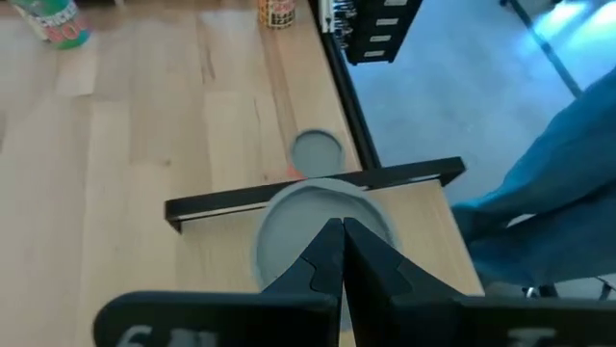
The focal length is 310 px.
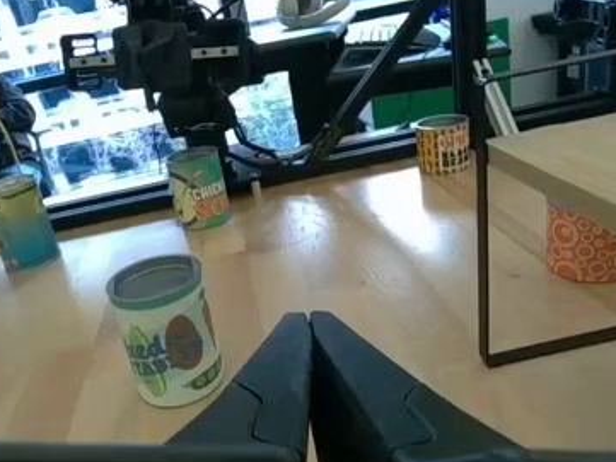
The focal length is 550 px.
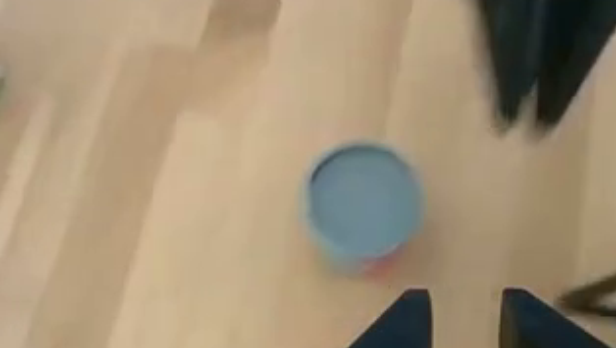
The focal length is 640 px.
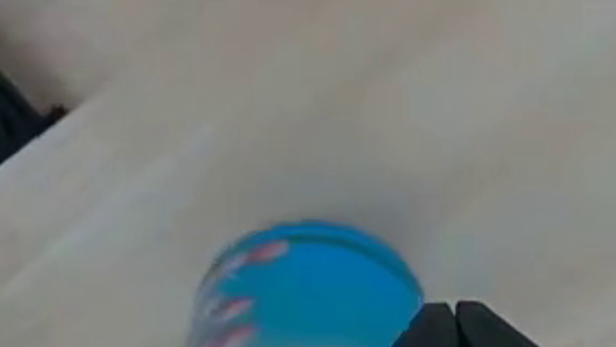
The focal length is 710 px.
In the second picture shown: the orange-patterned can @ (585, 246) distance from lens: 430 mm
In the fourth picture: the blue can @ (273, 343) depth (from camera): 146 mm
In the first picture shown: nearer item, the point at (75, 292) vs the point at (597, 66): The point at (75, 292)
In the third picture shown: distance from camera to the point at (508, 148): 429 mm
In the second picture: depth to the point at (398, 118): 1233 mm
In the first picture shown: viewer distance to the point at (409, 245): 222 mm
